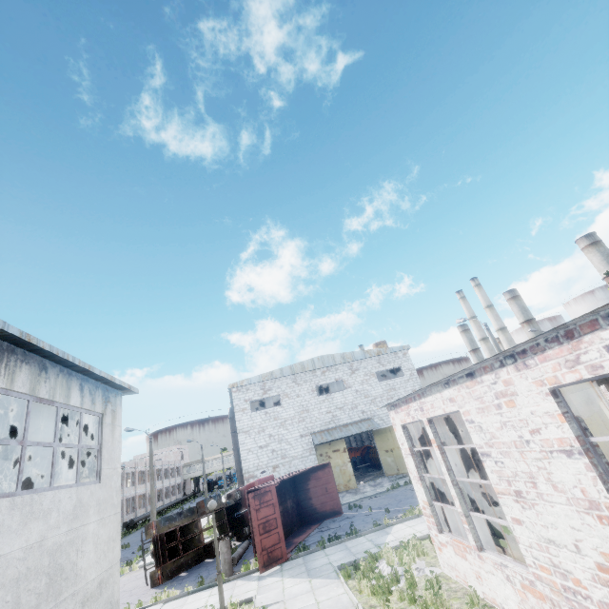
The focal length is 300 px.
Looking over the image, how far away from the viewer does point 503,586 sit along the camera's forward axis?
6.75 m

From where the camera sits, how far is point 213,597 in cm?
1216

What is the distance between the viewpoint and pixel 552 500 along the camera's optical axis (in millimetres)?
5168

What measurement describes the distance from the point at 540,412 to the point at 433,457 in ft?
21.2

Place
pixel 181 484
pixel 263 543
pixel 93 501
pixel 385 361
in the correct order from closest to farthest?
pixel 93 501, pixel 263 543, pixel 385 361, pixel 181 484

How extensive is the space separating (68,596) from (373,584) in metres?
8.01

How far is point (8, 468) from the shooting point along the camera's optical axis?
33.9ft

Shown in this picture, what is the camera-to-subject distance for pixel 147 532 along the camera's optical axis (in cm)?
1636

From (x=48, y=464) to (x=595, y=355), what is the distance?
593 inches

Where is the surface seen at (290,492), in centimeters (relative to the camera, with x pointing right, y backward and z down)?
(-87, -1923, 1187)

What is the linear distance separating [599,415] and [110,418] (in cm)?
1958

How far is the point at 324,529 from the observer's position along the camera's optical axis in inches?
678

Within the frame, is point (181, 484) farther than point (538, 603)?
Yes

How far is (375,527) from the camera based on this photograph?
583 inches

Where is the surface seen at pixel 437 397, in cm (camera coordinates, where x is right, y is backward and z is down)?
(349, -801, 244)

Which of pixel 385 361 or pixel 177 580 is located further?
pixel 385 361

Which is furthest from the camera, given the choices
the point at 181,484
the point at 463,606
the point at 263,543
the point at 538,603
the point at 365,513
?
the point at 181,484

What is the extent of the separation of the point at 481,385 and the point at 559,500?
6.87ft

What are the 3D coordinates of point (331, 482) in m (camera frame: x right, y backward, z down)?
(1.80, -20.16, 11.81)

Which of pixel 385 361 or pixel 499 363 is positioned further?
pixel 385 361

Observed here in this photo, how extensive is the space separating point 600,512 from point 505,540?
17.1ft

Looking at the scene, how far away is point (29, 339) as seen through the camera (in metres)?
6.89

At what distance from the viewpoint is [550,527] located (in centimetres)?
530
